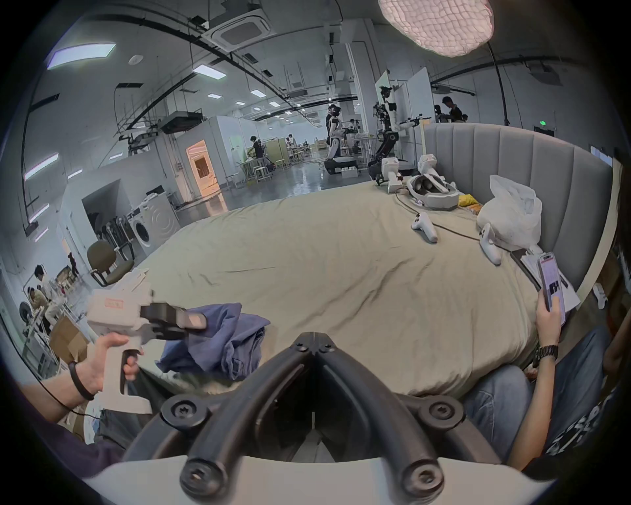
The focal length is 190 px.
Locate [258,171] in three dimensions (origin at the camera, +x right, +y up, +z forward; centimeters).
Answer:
(-192.4, 276.6, 576.0)

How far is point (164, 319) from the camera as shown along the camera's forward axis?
22.1cm

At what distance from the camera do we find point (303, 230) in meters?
0.700

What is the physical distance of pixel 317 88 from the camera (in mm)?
5507

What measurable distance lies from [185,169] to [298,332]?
860.5 cm

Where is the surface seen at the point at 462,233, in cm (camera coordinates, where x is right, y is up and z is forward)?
(46.7, 6.2, 47.3)

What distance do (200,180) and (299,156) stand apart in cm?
414.9

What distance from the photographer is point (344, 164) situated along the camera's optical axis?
3644 millimetres

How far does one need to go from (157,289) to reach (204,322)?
1.722 feet

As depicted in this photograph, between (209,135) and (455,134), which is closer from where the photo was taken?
(455,134)

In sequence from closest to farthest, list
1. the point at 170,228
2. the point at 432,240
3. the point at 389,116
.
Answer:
the point at 432,240 < the point at 389,116 < the point at 170,228

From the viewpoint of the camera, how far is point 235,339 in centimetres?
28.0

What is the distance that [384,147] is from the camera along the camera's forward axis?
2337mm

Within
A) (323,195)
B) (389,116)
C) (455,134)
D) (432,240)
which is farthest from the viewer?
(389,116)

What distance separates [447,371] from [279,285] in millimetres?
407

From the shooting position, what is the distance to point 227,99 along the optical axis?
5.093 metres

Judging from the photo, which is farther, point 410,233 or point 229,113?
point 229,113

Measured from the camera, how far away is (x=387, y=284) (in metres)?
0.390

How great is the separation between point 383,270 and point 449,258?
18.6 centimetres

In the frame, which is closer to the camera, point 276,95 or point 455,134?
point 455,134

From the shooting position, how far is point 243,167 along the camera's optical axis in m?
6.209

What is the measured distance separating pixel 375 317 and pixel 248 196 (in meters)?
4.351

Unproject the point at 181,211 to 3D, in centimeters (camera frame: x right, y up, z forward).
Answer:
(-460.3, 140.5, 525.4)
